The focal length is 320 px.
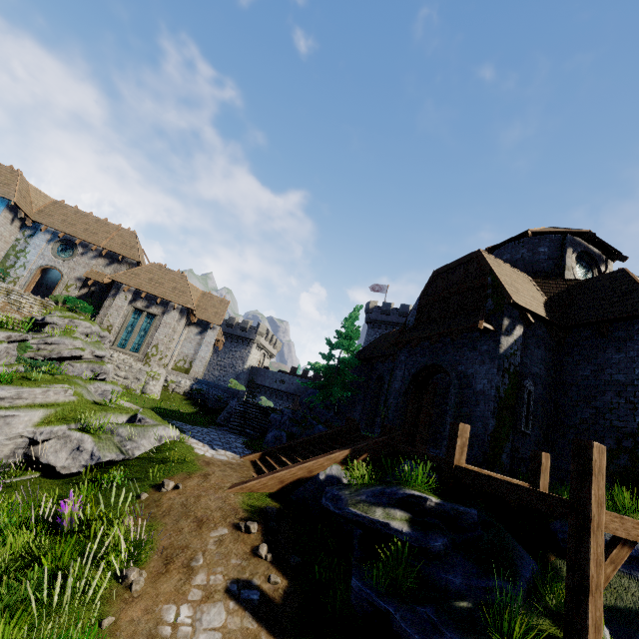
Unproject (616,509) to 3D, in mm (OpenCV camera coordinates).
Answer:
(8055, 5158, 8664)

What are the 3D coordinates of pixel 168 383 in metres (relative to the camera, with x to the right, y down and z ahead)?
(-12.73, 5.42, 26.89)

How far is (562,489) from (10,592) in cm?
1399

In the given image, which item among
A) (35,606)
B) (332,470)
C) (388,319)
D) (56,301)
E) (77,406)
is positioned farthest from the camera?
(388,319)

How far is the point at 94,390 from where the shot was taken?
12719 millimetres

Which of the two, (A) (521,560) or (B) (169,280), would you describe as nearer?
(A) (521,560)

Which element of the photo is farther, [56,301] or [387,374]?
[56,301]

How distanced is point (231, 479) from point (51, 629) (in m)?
4.81

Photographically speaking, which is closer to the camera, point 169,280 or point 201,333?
point 169,280

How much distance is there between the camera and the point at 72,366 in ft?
60.1

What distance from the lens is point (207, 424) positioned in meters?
18.0

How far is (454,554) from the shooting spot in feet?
20.7

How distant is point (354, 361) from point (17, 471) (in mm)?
18976

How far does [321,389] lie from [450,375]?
509 inches

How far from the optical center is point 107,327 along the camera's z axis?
25.2 meters

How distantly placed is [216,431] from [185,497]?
31.0ft

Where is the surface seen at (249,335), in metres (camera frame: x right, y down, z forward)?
(-11.46, 2.68, 52.00)

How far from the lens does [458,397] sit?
11.9m

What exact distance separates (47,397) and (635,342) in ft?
62.2

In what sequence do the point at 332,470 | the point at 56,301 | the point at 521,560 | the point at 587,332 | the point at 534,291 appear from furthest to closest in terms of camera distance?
the point at 56,301
the point at 534,291
the point at 587,332
the point at 332,470
the point at 521,560

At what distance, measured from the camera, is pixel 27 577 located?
5543mm

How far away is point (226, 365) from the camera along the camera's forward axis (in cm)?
5128

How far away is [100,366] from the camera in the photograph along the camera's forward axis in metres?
19.1
